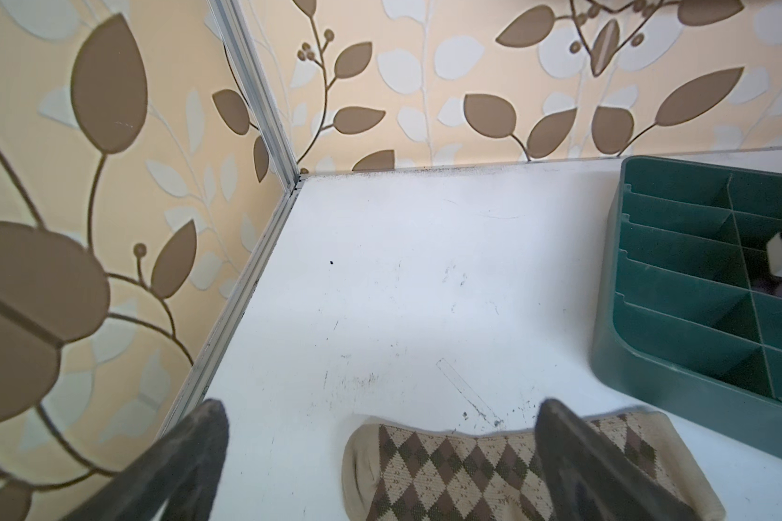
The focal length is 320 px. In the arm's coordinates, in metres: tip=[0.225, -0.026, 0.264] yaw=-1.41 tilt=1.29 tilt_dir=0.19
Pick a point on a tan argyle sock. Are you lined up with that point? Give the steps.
Tan argyle sock: at (412, 475)
Spot straight below the gripper: below the image
Error right in the image ≈ 0.003 m
Error up in the image ≈ 0.040 m
Image right, in the arm's axes = (cos(yaw), sin(yaw)) = (cos(-1.41), sin(-1.41)) = (0.160, -0.987)
Image up, in the arm's axes = (-sin(yaw), cos(yaw)) = (0.987, 0.160)
Move = error right × image right + error up × image up = 0.003 × (0.160, -0.987) + 0.040 × (0.987, 0.160) = (0.040, 0.003) m
New position = tip + move = (0.225, -0.026) + (0.040, 0.003) = (0.265, -0.023) m
Length of the move = √(0.040² + 0.003²) = 0.040 m
Lined up (within 0.02 m)? 0.040 ≥ 0.02, so no
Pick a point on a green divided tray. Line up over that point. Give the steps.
Green divided tray: at (720, 351)
Spot straight below the gripper: below the image
Error right in the image ≈ 0.305 m
Error up in the image ≈ 0.112 m
Image right, in the arm's axes = (cos(yaw), sin(yaw)) = (cos(-1.41), sin(-1.41)) = (0.160, -0.987)
Image up, in the arm's axes = (-sin(yaw), cos(yaw)) = (0.987, 0.160)
Move = error right × image right + error up × image up = 0.305 × (0.160, -0.987) + 0.112 × (0.987, 0.160) = (0.159, -0.283) m
New position = tip + move = (0.225, -0.026) + (0.159, -0.283) = (0.384, -0.309) m
Length of the move = √(0.159² + (-0.283)²) = 0.325 m
Lined up to begin with (within 0.02 m)? 0.325 ≥ 0.02, so no
